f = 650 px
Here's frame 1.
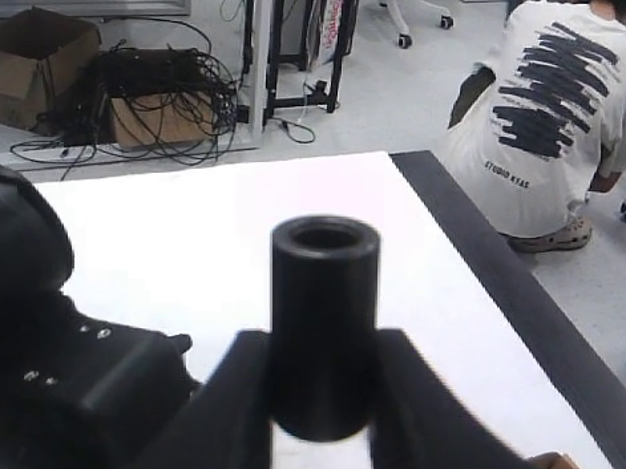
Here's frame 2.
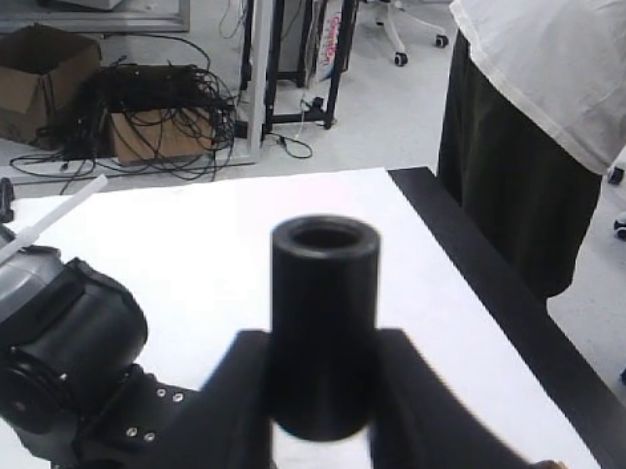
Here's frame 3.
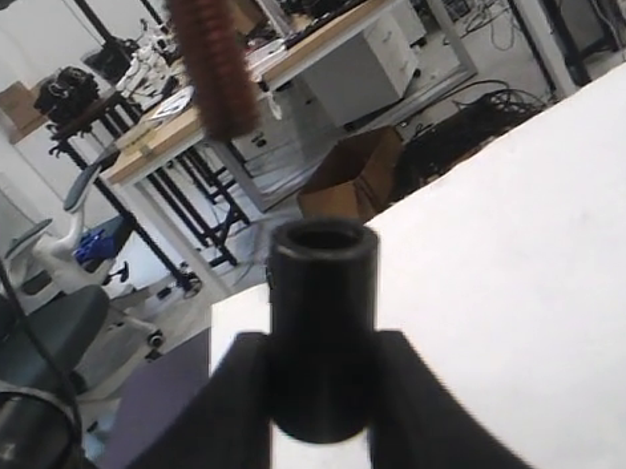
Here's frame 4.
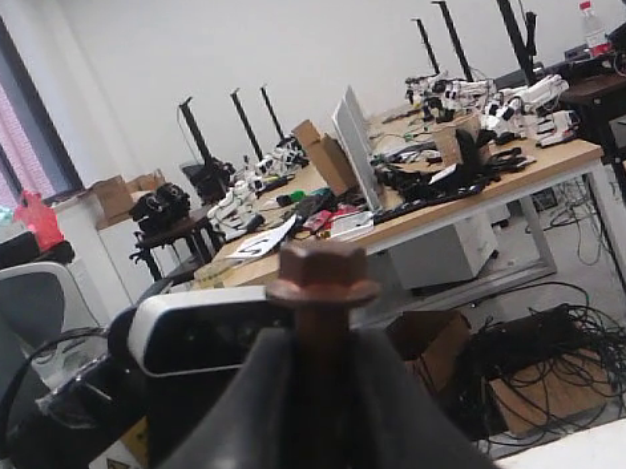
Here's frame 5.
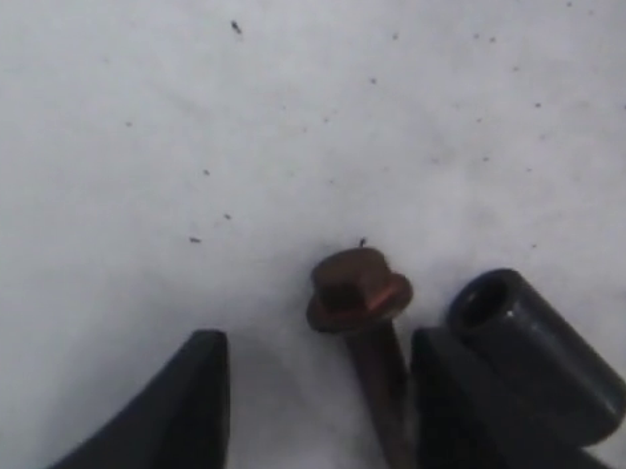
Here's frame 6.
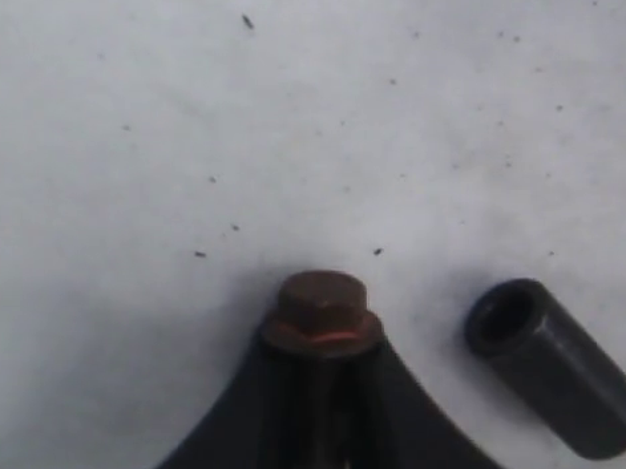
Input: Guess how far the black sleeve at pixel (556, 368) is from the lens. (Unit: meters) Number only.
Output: 0.111
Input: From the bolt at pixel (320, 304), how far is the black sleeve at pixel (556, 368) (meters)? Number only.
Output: 0.043
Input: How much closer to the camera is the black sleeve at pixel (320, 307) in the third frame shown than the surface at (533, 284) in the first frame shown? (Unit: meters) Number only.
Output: 0.659
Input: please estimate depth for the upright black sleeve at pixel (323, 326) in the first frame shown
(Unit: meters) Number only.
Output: 0.105
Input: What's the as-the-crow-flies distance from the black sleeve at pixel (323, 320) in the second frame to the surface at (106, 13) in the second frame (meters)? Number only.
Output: 3.177
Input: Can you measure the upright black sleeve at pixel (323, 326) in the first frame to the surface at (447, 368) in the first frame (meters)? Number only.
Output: 0.578
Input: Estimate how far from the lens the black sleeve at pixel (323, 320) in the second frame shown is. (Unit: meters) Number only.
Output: 0.105
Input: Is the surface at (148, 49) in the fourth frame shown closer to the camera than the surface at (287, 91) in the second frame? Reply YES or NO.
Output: NO
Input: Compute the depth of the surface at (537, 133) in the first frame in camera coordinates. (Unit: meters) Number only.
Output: 1.465
